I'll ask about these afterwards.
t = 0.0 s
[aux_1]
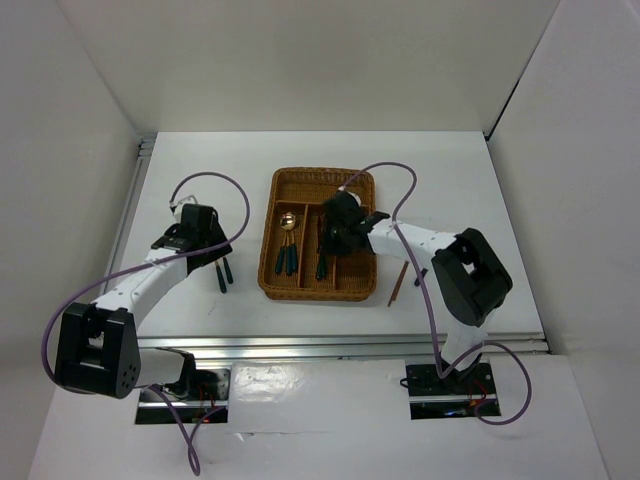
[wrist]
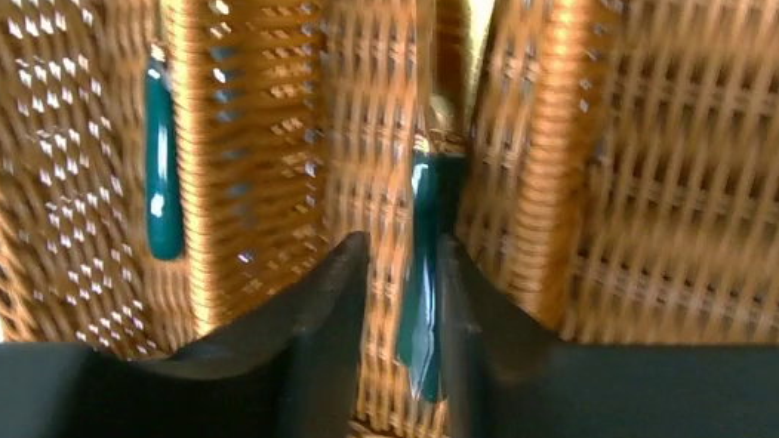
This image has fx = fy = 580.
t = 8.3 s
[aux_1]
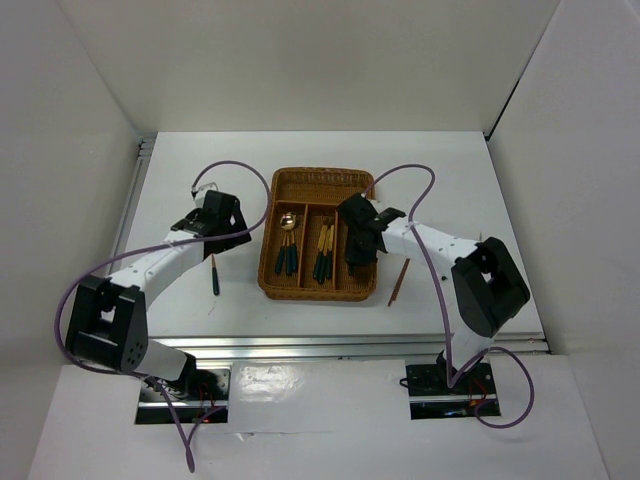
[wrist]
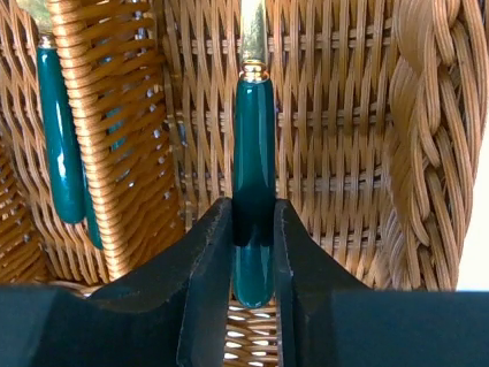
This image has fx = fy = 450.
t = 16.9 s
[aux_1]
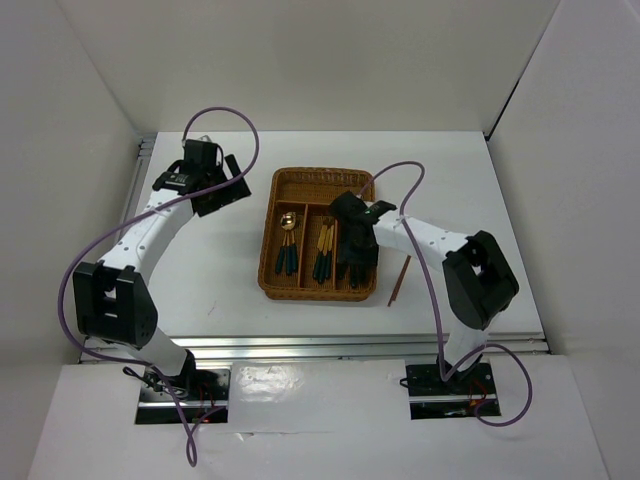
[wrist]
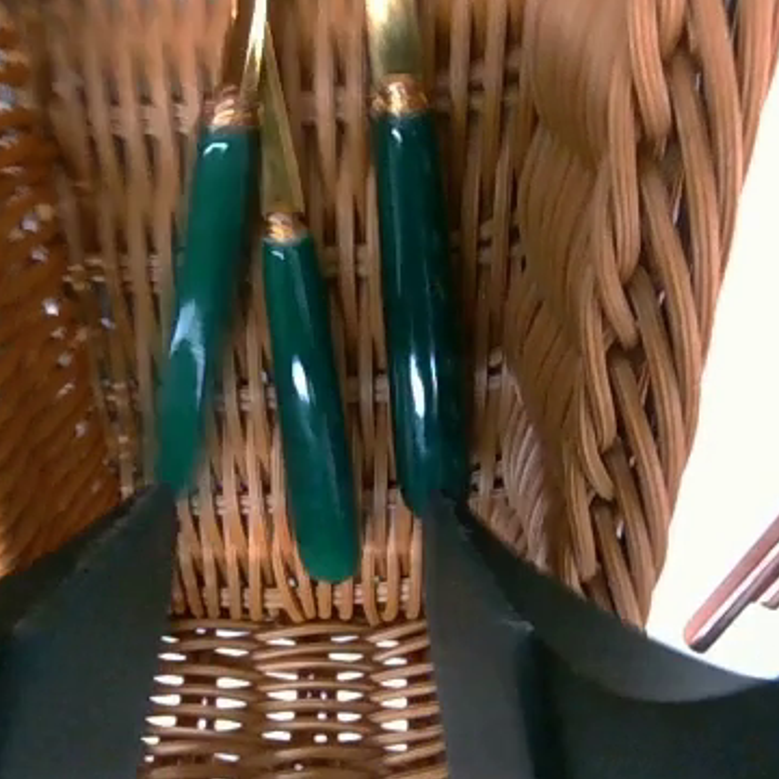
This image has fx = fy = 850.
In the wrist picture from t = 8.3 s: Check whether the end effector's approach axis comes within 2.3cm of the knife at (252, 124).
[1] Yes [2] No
2
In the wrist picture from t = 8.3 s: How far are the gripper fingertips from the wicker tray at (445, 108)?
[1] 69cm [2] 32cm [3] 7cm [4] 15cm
3
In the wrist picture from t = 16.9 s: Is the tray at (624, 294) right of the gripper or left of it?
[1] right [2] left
1
